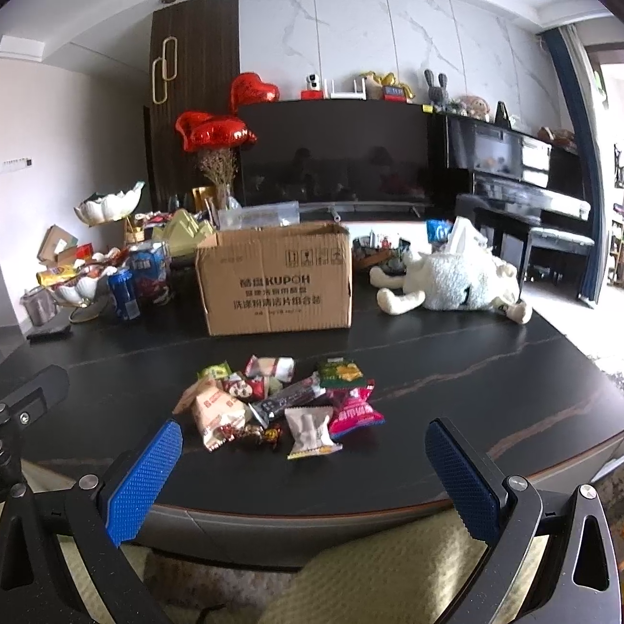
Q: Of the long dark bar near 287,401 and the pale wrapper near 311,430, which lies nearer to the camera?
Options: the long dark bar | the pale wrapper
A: the pale wrapper
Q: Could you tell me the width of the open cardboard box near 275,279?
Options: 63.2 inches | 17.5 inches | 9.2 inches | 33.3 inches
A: 9.2 inches
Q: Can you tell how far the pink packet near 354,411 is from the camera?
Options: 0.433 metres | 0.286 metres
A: 0.286 metres
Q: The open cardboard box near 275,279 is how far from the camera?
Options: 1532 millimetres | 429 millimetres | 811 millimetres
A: 429 millimetres
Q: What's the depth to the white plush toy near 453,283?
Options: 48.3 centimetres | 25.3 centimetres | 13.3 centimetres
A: 48.3 centimetres
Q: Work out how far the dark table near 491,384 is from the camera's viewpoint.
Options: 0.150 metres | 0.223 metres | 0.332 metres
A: 0.332 metres
